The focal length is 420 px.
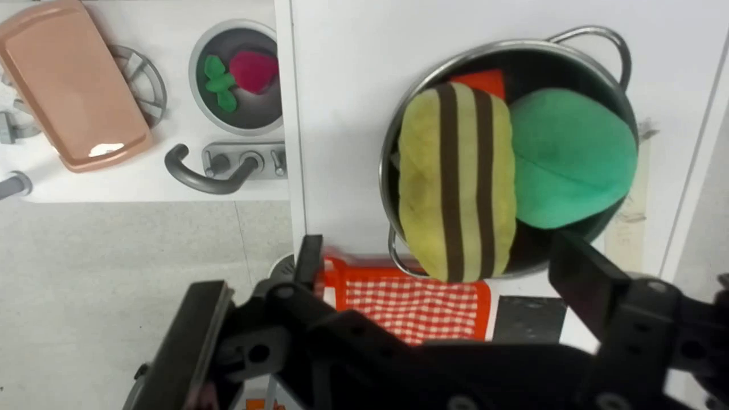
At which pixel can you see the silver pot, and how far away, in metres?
[535, 68], 0.201 metres

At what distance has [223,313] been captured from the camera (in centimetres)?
10.3

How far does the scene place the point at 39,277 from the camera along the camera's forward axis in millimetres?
1310

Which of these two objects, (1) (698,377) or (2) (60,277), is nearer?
(1) (698,377)

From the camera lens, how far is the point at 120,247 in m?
1.261

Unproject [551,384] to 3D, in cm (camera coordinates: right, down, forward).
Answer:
(3.8, 3.6, 8.4)

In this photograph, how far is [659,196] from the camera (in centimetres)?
25.6

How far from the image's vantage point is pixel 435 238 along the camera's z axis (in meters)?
0.177

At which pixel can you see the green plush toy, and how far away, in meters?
[572, 159], 0.174 meters

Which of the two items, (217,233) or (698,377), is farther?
(217,233)

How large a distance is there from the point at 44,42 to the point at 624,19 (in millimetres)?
697

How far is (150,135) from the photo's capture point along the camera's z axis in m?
0.626

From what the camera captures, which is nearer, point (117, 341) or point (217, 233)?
point (217, 233)

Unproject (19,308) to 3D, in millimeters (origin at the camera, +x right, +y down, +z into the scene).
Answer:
(-1115, 339, 1357)

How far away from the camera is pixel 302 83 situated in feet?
0.795

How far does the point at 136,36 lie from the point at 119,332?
1138 millimetres

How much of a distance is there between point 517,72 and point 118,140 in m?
0.618

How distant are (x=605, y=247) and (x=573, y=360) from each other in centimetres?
21.0

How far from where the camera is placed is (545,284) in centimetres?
28.1
